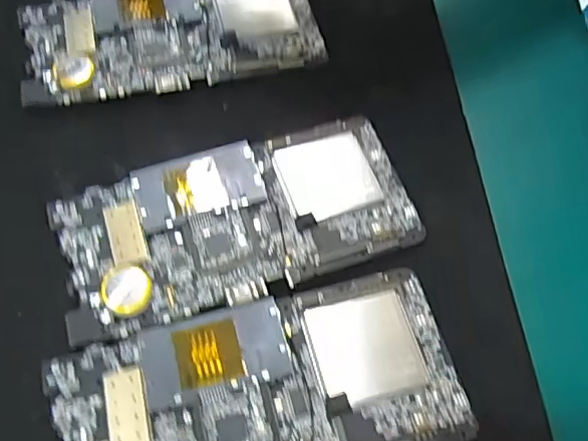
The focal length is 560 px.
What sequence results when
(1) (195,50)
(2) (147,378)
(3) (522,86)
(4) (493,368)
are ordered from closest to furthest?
(2) (147,378), (4) (493,368), (1) (195,50), (3) (522,86)

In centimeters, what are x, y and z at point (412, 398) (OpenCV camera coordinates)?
(4.6, 6.9, 21.4)

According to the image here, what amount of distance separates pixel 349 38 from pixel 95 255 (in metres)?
0.176

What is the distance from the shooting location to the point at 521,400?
0.233m

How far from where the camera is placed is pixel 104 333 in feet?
0.743

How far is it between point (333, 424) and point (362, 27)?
0.210m

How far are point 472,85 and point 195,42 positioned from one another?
166 millimetres

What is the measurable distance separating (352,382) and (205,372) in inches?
2.27

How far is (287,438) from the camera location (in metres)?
0.208

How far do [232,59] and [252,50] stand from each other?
0.051 feet

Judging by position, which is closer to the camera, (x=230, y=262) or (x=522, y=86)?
(x=230, y=262)

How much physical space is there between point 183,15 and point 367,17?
4.01 inches

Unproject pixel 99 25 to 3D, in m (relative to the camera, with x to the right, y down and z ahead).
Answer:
(-0.103, -0.104, 0.299)

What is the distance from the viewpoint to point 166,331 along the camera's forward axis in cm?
22.5

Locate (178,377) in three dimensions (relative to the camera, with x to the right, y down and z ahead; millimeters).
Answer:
(-45, 61, 215)

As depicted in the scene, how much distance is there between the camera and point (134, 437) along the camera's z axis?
0.670 ft

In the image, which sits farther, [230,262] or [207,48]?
[207,48]

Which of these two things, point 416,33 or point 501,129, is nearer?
point 416,33

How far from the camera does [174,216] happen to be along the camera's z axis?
24.9 centimetres

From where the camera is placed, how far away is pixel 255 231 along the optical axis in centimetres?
25.0

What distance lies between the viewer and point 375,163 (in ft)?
0.877

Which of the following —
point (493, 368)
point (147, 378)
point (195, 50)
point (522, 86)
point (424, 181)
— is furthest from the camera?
point (522, 86)

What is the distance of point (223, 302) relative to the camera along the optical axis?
9.18 inches
